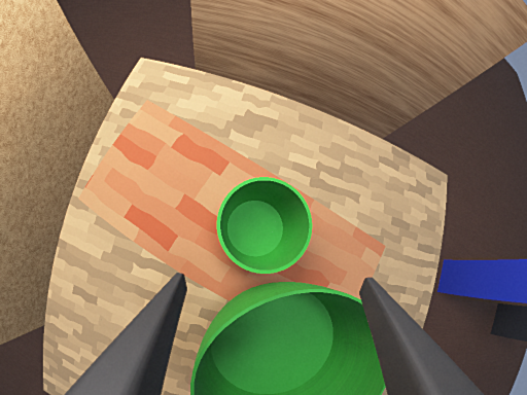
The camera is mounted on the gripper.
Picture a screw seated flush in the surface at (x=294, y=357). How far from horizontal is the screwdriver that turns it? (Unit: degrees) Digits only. 90
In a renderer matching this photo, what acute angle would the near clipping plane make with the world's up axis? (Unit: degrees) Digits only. 76
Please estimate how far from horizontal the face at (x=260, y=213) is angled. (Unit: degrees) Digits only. 0
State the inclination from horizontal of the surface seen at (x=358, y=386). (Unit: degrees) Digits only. 86
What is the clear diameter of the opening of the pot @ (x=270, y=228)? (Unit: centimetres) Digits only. 11.1
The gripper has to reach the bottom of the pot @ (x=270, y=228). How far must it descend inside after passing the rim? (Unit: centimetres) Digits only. 8.9
